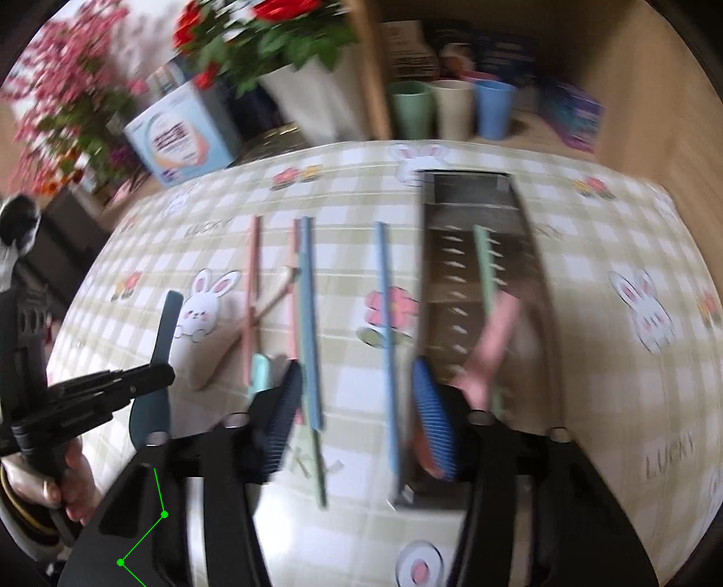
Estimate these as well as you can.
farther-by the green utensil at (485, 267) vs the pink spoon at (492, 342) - 2.1 inches
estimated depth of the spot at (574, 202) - 9.8 inches
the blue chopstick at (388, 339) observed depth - 8.2 inches
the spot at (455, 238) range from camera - 9.9 inches
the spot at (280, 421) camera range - 3.2 inches
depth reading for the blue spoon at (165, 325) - 7.5 inches
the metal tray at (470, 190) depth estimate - 10.1 inches
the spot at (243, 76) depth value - 11.2 inches
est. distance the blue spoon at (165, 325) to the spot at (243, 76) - 14.1 inches
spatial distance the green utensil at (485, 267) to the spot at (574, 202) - 7.2 inches
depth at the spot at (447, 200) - 10.8 inches
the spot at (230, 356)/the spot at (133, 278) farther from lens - the spot at (133, 278)
